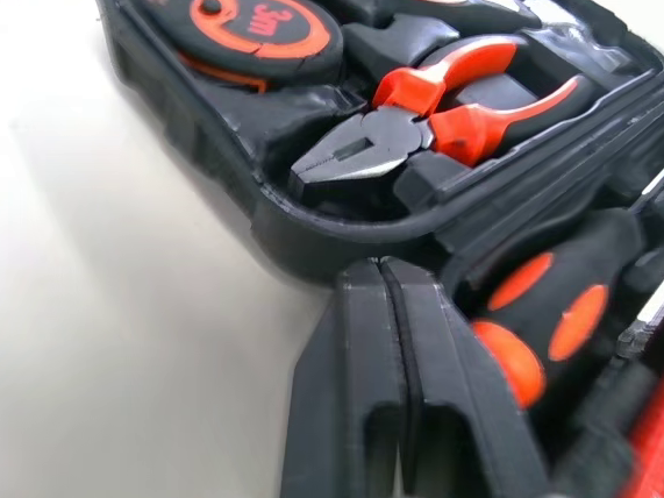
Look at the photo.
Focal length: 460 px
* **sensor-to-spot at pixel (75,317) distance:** 4.4 in
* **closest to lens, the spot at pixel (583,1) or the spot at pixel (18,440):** The spot at pixel (18,440)
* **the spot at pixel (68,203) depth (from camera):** 5.1 in
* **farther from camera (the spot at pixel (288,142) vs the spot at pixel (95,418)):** The spot at pixel (288,142)
